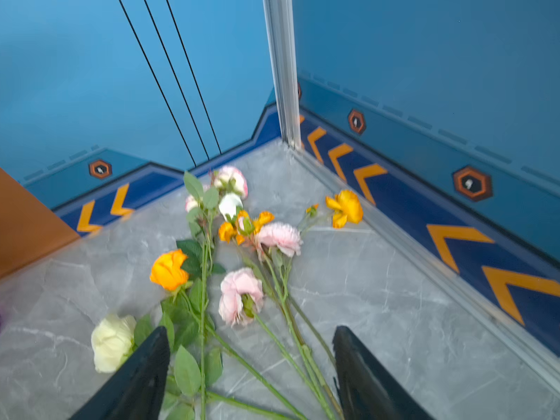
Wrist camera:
gripper opening for the orange rose at x=168, y=274: 6 cm
line length the cream bloom at x=112, y=333 to the orange rose at x=168, y=274: 10 cm
closer to camera (the stem at x=229, y=400 vs the orange rose at x=168, y=274): the stem
